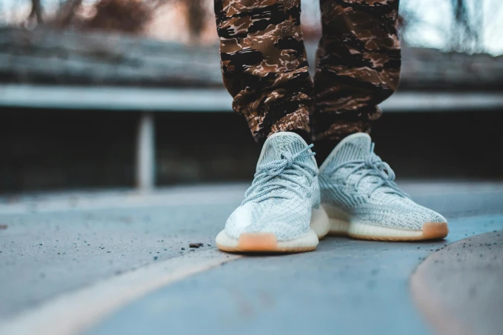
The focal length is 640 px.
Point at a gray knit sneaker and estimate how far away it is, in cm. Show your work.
Position in the image: (372, 197)
Edge pixels: (326, 160), (434, 239)
Size in the image = sqrt((434 - 326)**2 + (239 - 160)**2) = 134 px
Physical size ~ 23.1 cm
Distance = focal length * physical size / size in the image = 640 * 23.1 / 134 = 110.3 cm
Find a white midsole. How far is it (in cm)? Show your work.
Position in the image: (293, 243)
Edge pixels: (218, 243), (329, 227)
Size in the image = sqrt((329 - 218)**2 + (243 - 227)**2) = 112 px
Physical size ~ 16.6 cm
Distance = focal length * physical size / size in the image = 640 * 16.6 / 112 = 94.9 cm
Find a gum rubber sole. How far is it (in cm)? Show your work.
Position in the image: (388, 231)
Edge pixels: (330, 228), (447, 233)
Size in the image = sqrt((447 - 330)**2 + (233 - 228)**2) = 117 px
Physical size ~ 19.0 cm
Distance = focal length * physical size / size in the image = 640 * 19.0 / 117 = 103.9 cm
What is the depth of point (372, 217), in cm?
106.1
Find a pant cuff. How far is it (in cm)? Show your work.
Position in the image: (278, 121)
Edge pixels: (249, 126), (309, 116)
Size in the image = sqrt((309 - 249)**2 + (126 - 116)**2) = 61 px
Physical size ~ 9.9 cm
Distance = focal length * physical size / size in the image = 640 * 9.9 / 61 = 103.9 cm
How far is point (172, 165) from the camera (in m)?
3.36
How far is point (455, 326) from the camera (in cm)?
66.2
